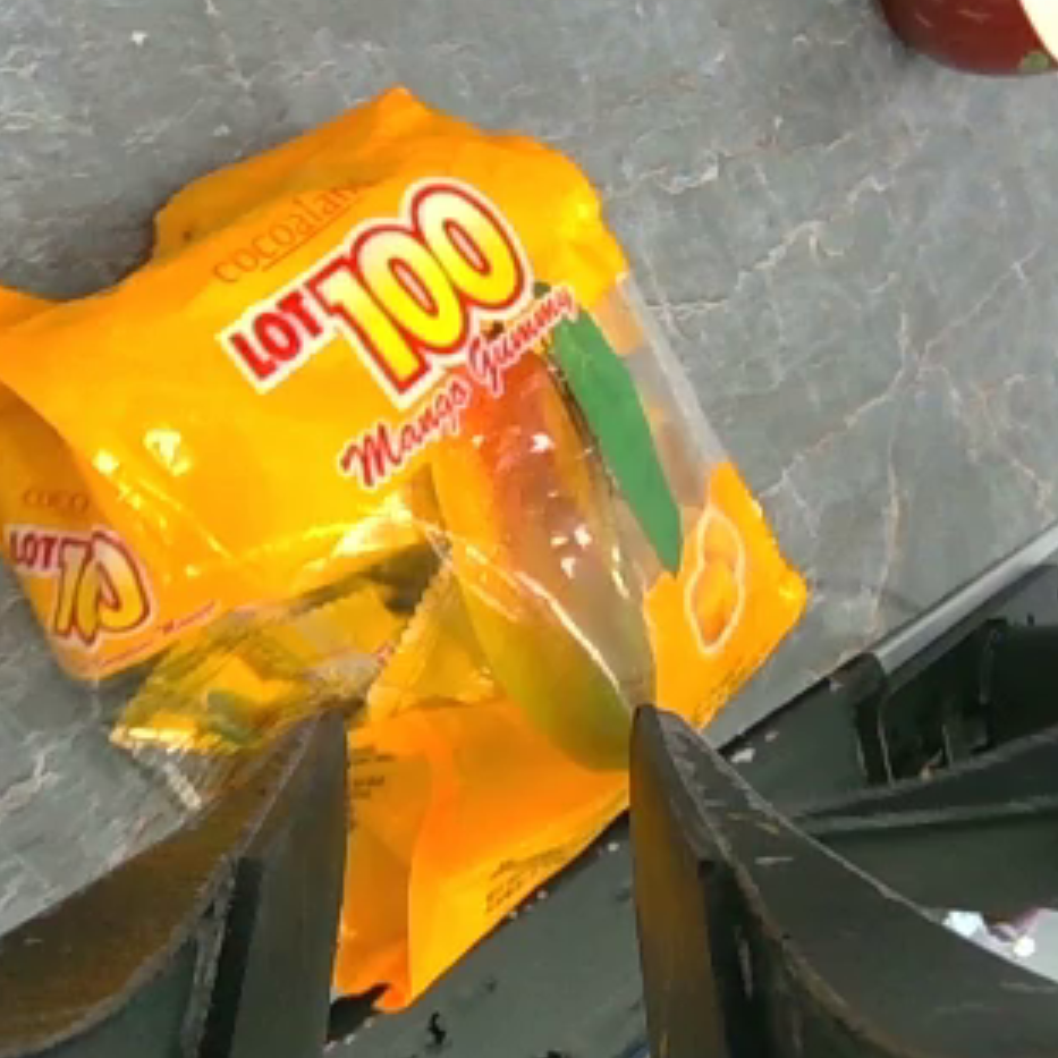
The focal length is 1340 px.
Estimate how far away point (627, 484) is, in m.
0.266
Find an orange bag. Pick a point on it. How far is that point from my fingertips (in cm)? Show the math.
Where the fingertips would meet: pixel (483, 744), depth ≈ 14.9 cm
Orange bag: pixel (369, 454), depth ≈ 23.1 cm
Forward = object depth - fingertip depth = 23.1 - 14.9 = 8.2 cm
Right of the fingertips ≈ -2.1 cm
Down from the fingertips ≈ -4.0 cm
Straight-line distance = √(forward² + right² + down²) = √(8.2² + (-2.1)² + (-4.0)²) = 9.4 cm
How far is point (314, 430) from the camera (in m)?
0.228
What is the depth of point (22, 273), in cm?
26.2
